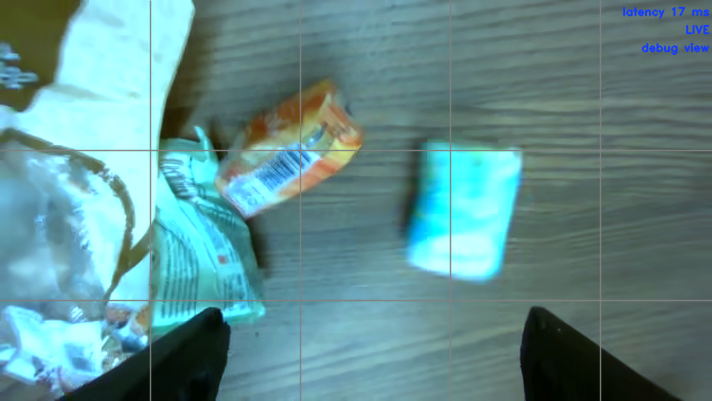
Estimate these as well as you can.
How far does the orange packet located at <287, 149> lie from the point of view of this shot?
roughly 16.6 cm
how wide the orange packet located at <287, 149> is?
roughly 4.6 cm
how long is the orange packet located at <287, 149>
roughly 7.1 cm
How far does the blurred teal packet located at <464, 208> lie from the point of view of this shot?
roughly 21.1 cm
